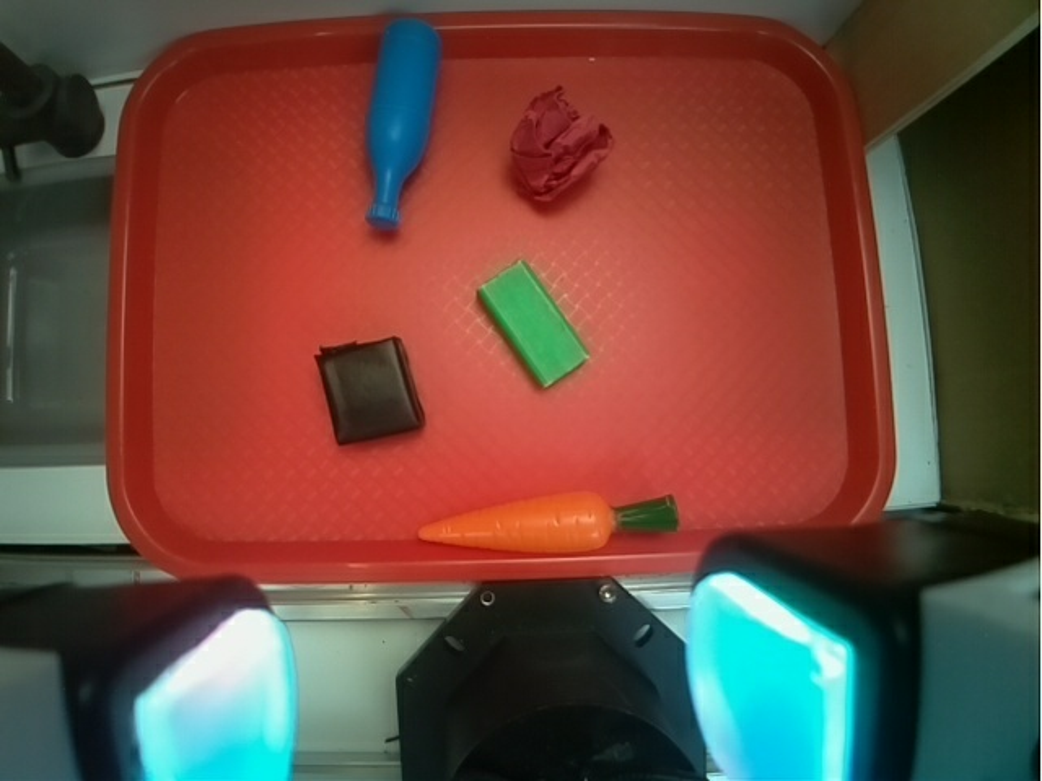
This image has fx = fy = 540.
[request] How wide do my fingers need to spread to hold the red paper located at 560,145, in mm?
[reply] I'd say 45 mm.
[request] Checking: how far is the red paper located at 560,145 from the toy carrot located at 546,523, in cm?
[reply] 19.3 cm or so.
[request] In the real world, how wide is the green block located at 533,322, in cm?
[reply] It's about 3.2 cm across.
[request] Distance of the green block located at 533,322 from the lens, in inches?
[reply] The camera is 11.1 in from the green block located at 533,322.
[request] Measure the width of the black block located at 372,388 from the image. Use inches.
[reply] Around 1.8 in, I'd say.
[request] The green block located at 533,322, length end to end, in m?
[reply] About 0.064 m.
